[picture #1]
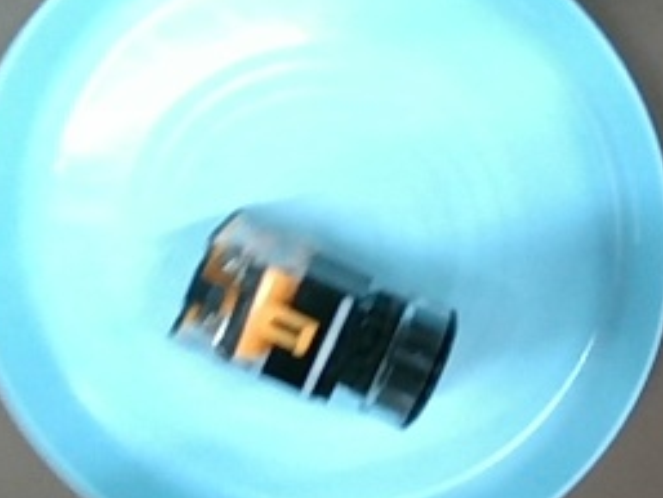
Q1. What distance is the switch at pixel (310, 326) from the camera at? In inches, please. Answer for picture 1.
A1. The camera sees the switch at pixel (310, 326) at a depth of 9.6 inches.

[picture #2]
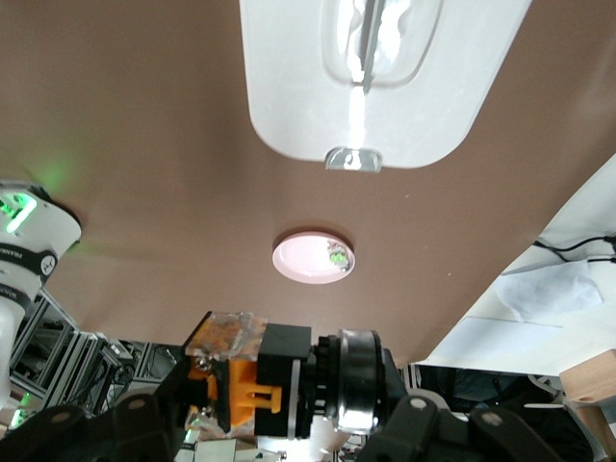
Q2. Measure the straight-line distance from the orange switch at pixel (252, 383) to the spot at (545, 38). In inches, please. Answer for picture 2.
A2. A string stretched from the orange switch at pixel (252, 383) to the spot at (545, 38) would measure 21.4 inches.

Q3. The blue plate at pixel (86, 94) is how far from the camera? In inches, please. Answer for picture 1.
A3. The depth of the blue plate at pixel (86, 94) is 10.5 inches.

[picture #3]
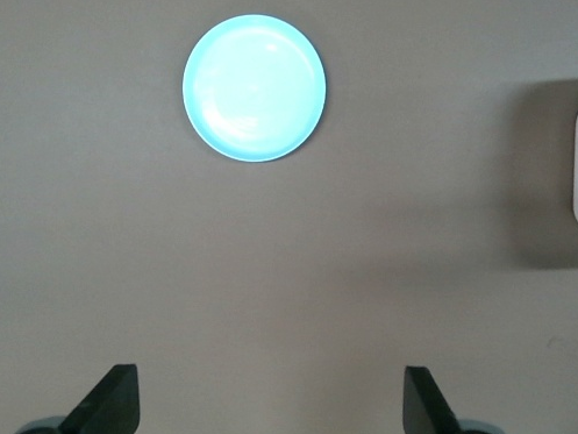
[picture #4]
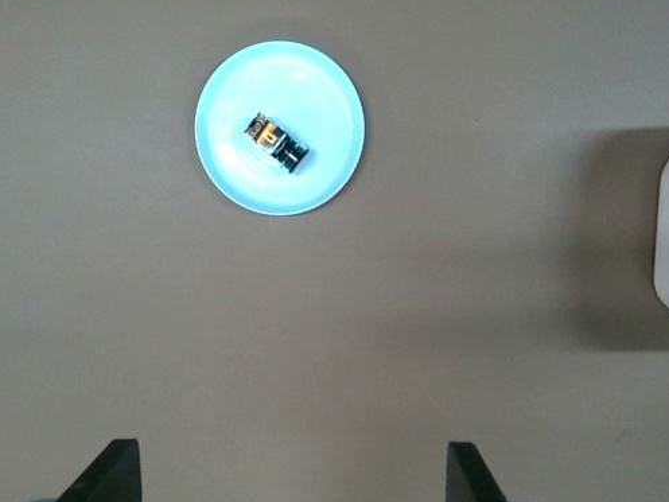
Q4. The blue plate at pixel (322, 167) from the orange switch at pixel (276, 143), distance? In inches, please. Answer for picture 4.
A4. Measured point to point, the blue plate at pixel (322, 167) and the orange switch at pixel (276, 143) are 2.5 inches apart.

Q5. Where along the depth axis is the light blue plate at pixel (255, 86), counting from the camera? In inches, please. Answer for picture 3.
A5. The estimated depth of the light blue plate at pixel (255, 86) from the camera is 23.5 inches.

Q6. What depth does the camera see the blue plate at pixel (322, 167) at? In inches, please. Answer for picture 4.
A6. The blue plate at pixel (322, 167) appears at a camera distance of 23.2 inches.

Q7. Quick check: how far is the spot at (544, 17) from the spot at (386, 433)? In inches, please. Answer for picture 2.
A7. The spot at (544, 17) and the spot at (386, 433) are 20.9 inches apart.

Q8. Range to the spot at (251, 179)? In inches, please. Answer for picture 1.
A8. The range from the camera to the spot at (251, 179) is 10.7 inches.

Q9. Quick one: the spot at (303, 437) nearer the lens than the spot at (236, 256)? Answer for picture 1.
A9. No

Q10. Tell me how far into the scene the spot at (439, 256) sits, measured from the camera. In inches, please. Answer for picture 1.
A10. The z-distance from the camera to the spot at (439, 256) is 10.6 inches.

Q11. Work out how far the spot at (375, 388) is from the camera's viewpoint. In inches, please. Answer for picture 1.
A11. The spot at (375, 388) appears at a camera distance of 9.9 inches.

